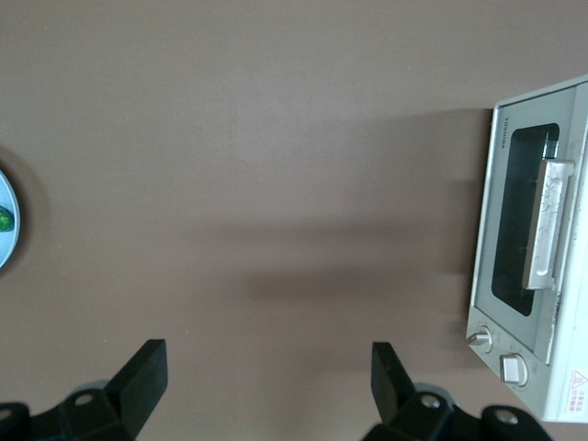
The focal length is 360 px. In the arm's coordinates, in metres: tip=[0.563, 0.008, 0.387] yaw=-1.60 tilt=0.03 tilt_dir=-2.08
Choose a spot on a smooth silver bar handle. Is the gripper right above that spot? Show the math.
Smooth silver bar handle: pixel (554, 170)
Spot straight below the gripper: (287, 220)
Gap right in the image ≈ 0.269 m
Gap up in the image ≈ 0.070 m
Image right, in the arm's axes = (cos(yaw), sin(yaw)) = (cos(-1.60), sin(-1.60)) = (-0.029, -1.000)
Image up, in the arm's axes = (-sin(yaw), cos(yaw)) = (1.000, -0.029)
Move = gap right × image right + gap up × image up = 0.269 × (-0.029, -1.000) + 0.070 × (1.000, -0.029) = (0.062, -0.271) m
Target = tip + move = (0.563, 0.008) + (0.062, -0.271) = (0.625, -0.263) m
Distance to move = √(0.062² + (-0.271)²) = 0.278 m
Lined up (within 0.02 m)? 0.278 ≥ 0.02, so no
